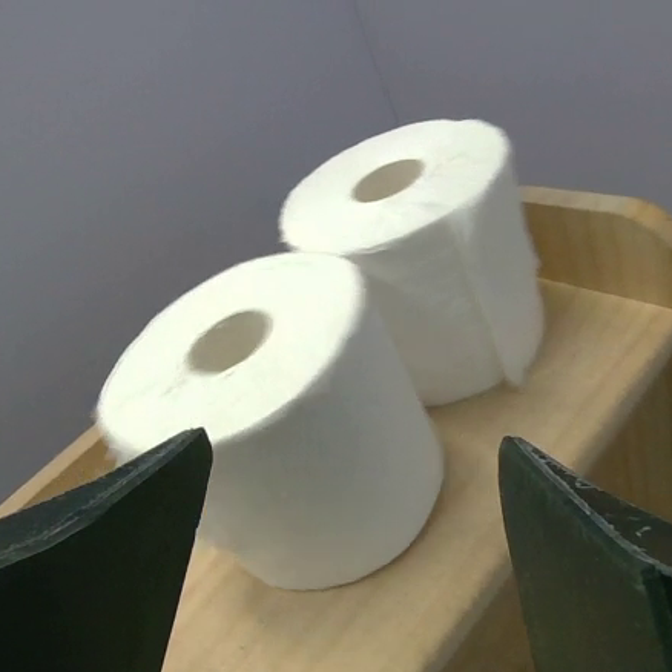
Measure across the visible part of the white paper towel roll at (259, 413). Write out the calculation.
Actual size ≈ 13.8 cm
Edges: (201, 285), (338, 584)
Size in pixels = sqrt((338 - 201)^2 + (584 - 285)^2) = 329 px
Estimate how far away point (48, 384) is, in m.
0.418
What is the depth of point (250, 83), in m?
0.466
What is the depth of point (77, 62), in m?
0.382
